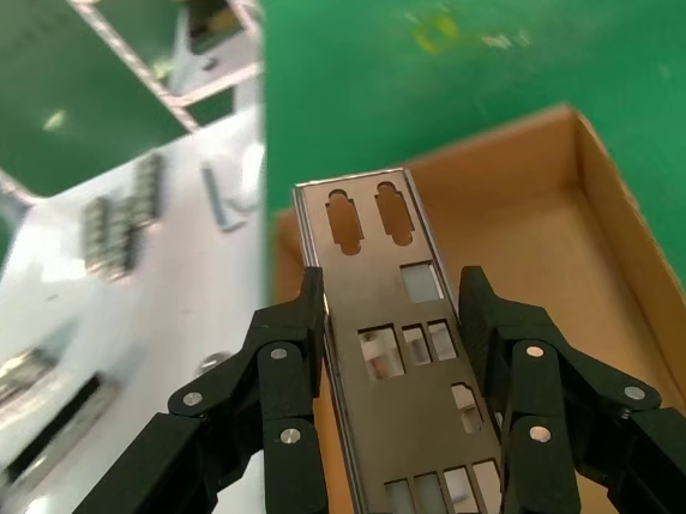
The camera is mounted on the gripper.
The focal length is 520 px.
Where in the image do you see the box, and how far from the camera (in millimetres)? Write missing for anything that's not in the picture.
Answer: x=567, y=278, 278 mm
